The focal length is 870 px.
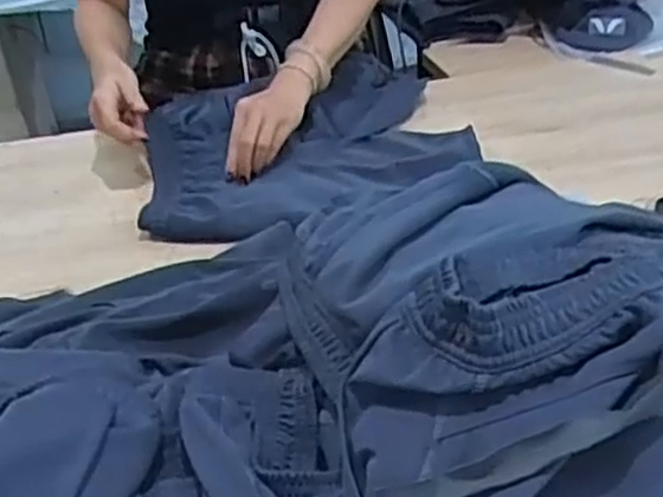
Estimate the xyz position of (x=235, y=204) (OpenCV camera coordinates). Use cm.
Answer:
(-10.4, -4.8, 93.6)

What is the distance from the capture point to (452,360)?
18.62 inches

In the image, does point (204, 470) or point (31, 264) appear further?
point (31, 264)

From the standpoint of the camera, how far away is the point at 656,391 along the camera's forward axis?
43.0cm

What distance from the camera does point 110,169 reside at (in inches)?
41.30

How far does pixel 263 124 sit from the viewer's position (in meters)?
0.99

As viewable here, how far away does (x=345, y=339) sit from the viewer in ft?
1.78

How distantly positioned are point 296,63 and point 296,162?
0.458 feet

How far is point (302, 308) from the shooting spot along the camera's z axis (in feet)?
1.98

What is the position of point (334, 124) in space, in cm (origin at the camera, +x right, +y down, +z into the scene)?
(0.4, -15.4, 107.9)

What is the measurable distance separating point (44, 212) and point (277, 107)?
0.954 feet

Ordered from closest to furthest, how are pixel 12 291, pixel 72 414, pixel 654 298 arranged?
pixel 654 298, pixel 72 414, pixel 12 291

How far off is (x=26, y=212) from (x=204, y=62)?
0.37 metres

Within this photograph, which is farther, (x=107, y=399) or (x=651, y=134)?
(x=651, y=134)

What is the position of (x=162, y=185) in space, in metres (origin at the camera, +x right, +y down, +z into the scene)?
(-0.197, -0.074, 1.007)

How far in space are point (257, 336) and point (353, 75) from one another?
2.014 ft

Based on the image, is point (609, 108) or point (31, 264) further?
point (609, 108)

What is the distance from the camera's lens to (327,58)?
3.513 ft

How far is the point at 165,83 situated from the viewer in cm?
125.2

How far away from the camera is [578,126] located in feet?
3.47

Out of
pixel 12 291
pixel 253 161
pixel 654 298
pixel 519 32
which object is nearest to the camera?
pixel 654 298

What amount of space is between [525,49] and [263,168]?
57.2 centimetres

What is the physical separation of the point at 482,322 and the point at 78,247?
0.57 m
